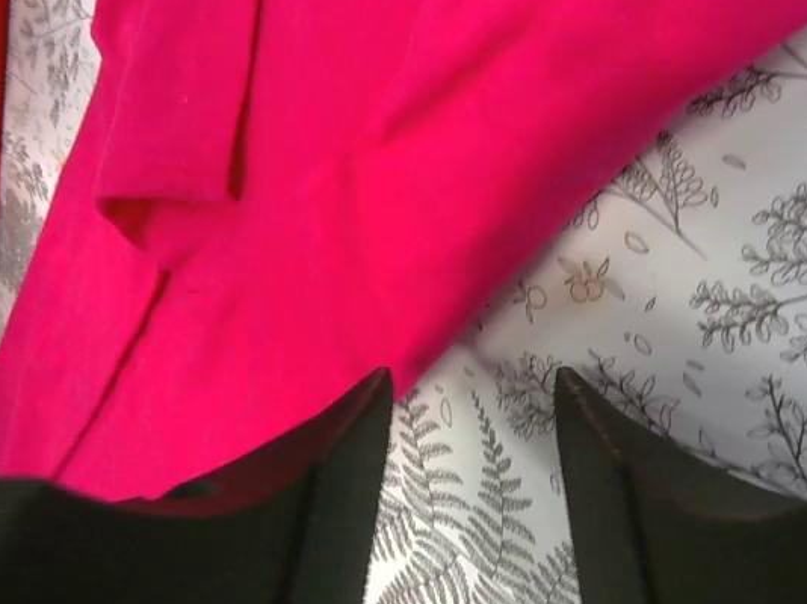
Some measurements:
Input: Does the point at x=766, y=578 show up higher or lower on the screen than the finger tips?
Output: lower
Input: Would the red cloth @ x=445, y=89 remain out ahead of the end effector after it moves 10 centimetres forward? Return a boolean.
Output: false
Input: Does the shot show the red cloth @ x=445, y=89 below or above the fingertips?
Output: above
